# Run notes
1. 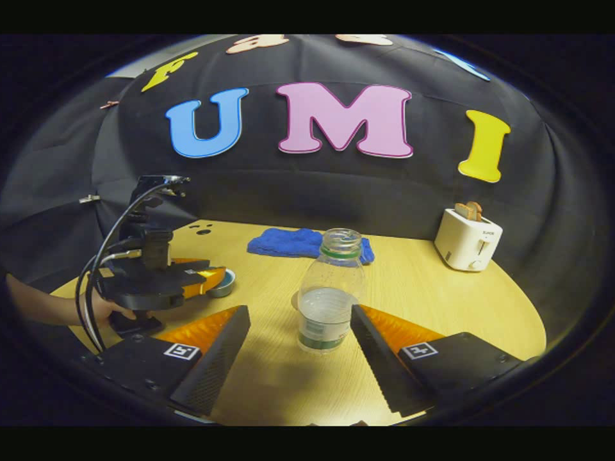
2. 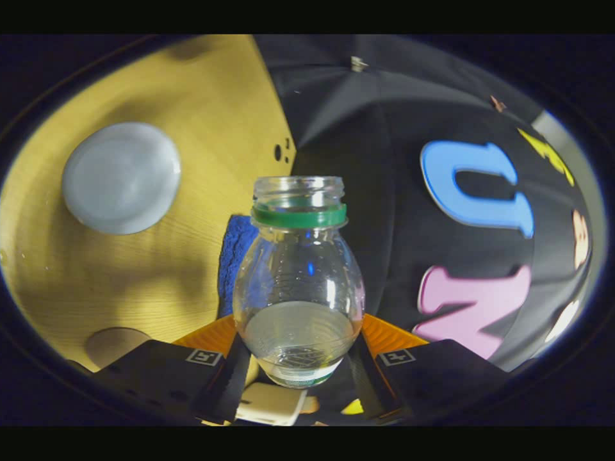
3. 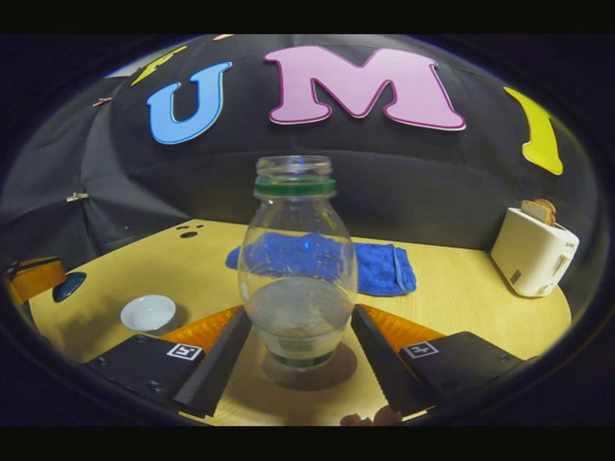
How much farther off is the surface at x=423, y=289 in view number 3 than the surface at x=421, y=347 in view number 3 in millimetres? 208 millimeters
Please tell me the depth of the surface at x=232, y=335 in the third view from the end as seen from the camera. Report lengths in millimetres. 98 millimeters
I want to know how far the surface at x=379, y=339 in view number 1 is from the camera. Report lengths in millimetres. 86 millimeters
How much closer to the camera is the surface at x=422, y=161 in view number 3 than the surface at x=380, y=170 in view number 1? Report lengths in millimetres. 232 millimeters
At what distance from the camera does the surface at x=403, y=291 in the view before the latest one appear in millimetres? 377 millimeters
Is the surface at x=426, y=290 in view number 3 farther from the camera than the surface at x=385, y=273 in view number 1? no
